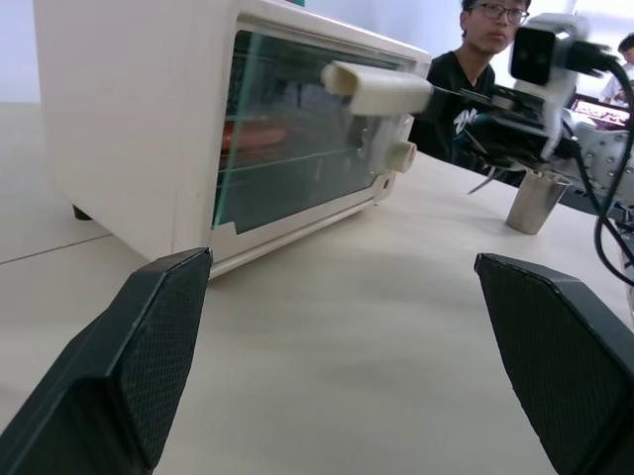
1. How far into the scene is point column 133, row 279, counting from the camera?
2.9 inches
2. How far into the scene is point column 372, row 225, counting from the camera?
18.6 inches
3. How far into the scene is point column 210, row 184, counting from the camera?
8.9 inches
